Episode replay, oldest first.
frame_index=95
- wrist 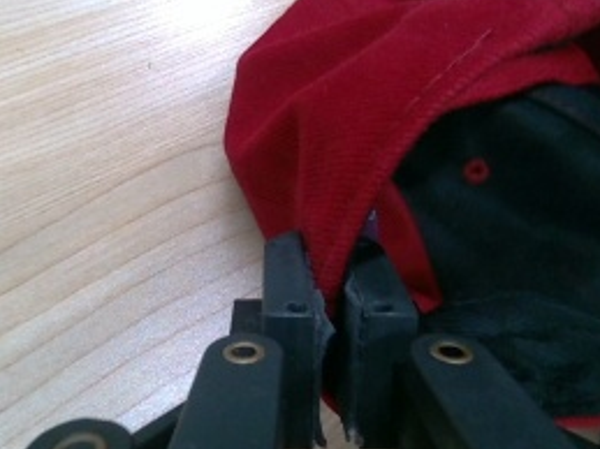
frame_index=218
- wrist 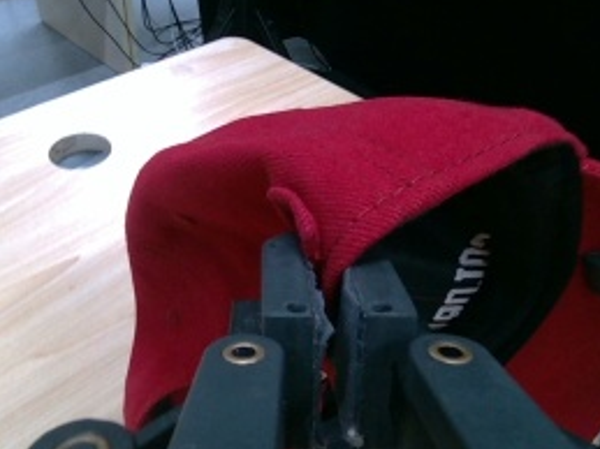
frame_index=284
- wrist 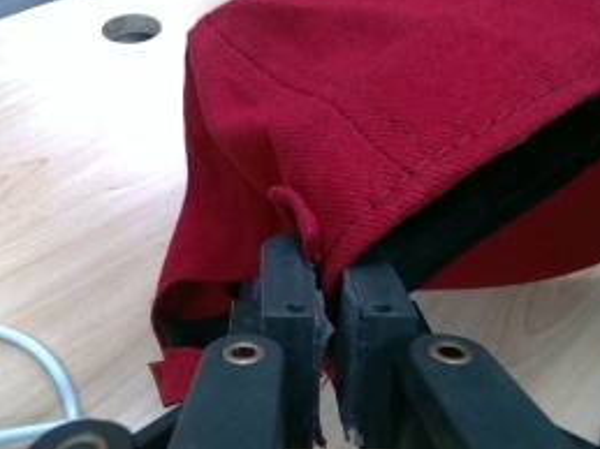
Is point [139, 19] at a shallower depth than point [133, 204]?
no
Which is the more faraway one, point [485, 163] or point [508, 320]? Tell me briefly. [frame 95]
I'd go with point [485, 163].
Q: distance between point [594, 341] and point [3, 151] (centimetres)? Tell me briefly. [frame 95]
17.1 centimeters or so.
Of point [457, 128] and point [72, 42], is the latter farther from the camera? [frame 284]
yes
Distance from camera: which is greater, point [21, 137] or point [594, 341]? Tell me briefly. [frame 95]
It's point [21, 137].
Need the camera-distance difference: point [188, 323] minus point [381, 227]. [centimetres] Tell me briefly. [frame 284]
Close to 10.6 centimeters.
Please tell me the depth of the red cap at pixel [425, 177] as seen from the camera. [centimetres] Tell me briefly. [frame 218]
Around 9.8 centimeters.
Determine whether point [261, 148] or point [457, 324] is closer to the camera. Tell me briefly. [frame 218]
The nearer one is point [261, 148].
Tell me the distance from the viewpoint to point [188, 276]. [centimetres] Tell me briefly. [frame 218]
Roughly 17.2 centimeters from the viewpoint.
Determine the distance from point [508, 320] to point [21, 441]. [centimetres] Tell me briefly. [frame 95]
About 11.9 centimeters.
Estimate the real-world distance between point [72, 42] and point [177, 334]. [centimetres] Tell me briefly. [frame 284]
Around 31.2 centimeters.
